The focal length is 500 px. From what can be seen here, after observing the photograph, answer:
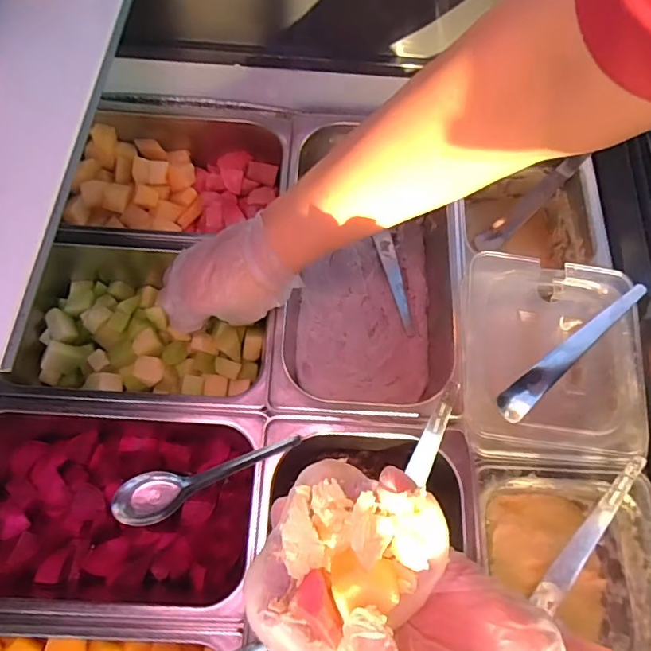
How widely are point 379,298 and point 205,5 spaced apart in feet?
1.079

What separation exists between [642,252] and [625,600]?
32.1cm

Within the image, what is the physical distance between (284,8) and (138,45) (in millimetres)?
148

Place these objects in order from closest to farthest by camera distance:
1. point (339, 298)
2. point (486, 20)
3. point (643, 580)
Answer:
point (486, 20) < point (643, 580) < point (339, 298)

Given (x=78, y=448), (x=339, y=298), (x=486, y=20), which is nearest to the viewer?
(x=486, y=20)

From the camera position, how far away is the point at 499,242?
0.567m

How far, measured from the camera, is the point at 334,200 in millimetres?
350

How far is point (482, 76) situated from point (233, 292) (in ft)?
0.779

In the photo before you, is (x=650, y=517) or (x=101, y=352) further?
(x=101, y=352)

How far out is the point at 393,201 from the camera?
341 millimetres

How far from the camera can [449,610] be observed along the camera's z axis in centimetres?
27.0

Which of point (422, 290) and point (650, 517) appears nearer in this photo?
point (650, 517)

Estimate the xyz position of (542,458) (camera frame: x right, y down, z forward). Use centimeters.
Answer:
(18.6, 11.4, 42.6)

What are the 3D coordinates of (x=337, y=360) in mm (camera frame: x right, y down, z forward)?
(12, 37, 528)

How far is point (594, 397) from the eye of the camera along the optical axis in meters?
0.455

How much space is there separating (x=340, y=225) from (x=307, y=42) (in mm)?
245

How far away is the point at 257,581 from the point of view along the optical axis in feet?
0.853

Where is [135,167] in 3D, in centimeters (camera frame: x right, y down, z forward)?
(-21.0, -17.5, 55.0)

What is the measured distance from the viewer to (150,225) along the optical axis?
0.534m

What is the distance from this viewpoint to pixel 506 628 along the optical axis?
10.07 inches

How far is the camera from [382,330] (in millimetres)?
543

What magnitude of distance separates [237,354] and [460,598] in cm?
31.0

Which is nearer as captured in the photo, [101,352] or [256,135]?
[101,352]
